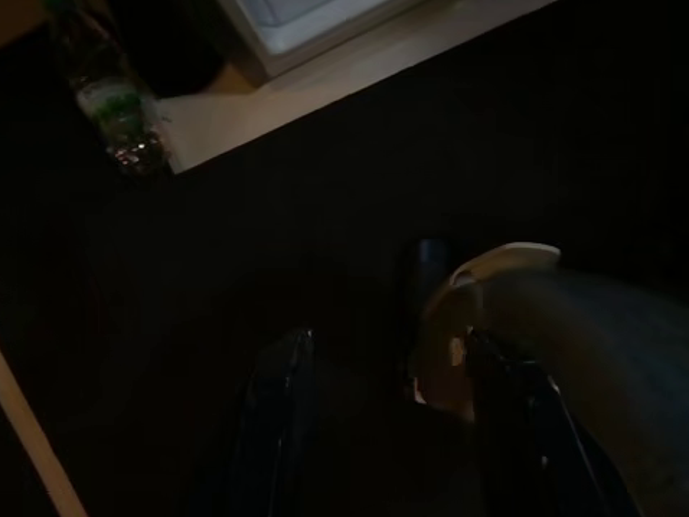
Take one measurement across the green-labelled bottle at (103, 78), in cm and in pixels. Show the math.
Actual size ≈ 6.1 cm
Endpoints: (75, 94), (124, 68)
Size in pixels = sqrt((124 - 75)^2 + (94 - 68)^2) = 55 px
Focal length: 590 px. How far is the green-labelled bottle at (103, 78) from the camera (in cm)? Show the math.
Depth = focal length * actual size / size in pixels = 590 * 6.1 / 55 = 65.4 cm
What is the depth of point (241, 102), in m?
0.696
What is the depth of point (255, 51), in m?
0.557
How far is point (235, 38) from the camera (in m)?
0.521
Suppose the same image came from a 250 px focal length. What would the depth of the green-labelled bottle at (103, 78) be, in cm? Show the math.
Depth = focal length * actual size / size in pixels = 250 * 6.1 / 55 = 27.7 cm
